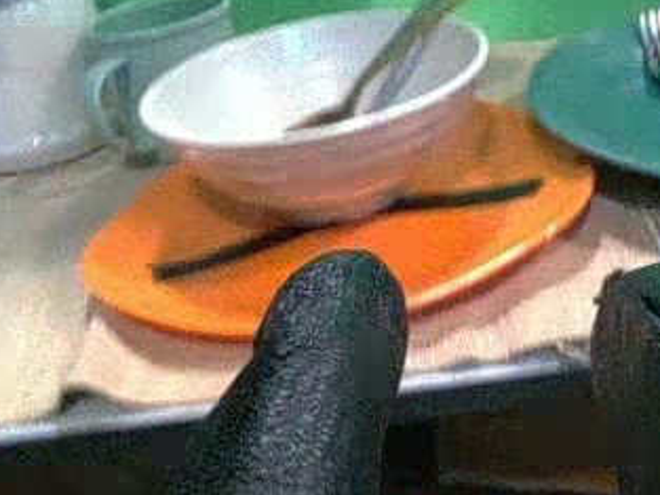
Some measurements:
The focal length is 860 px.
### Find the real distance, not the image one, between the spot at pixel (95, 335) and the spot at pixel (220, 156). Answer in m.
Approximately 0.09 metres.

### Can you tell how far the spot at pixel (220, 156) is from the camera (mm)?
About 333 millimetres.

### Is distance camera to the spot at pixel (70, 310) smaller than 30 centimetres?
no

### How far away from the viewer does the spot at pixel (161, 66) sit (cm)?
It's about 47 centimetres away.

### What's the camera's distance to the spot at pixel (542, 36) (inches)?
The camera is 22 inches from the spot at pixel (542, 36).

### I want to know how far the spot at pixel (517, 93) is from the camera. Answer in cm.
I'd estimate 49 centimetres.

